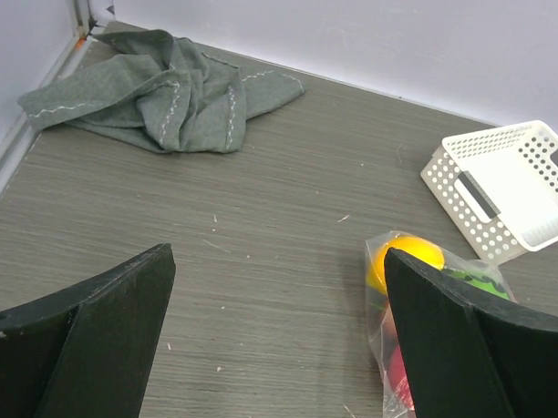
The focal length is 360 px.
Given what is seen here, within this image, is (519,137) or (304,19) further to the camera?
(519,137)

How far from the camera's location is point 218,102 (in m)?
0.543

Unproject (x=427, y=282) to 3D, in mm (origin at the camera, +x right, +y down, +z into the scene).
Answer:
(43, 22, 104)

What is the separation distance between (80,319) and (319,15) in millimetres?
685

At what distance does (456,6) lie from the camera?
621mm

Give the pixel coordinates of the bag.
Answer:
(414, 249)

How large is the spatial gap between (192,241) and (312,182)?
205 millimetres

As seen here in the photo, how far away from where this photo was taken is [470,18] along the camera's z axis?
635 millimetres

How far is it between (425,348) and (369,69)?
0.712 meters

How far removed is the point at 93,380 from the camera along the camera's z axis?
0.279ft

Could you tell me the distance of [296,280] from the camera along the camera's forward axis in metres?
0.449

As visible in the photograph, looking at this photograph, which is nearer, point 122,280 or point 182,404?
point 122,280

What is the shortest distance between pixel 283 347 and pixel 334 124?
39.8cm

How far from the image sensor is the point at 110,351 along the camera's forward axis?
93 mm

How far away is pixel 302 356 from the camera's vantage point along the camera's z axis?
1.307 ft

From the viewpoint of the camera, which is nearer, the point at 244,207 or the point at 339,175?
the point at 244,207

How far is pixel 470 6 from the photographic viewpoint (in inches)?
24.41

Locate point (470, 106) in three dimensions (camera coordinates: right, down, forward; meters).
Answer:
(0.423, -0.228, 0.781)
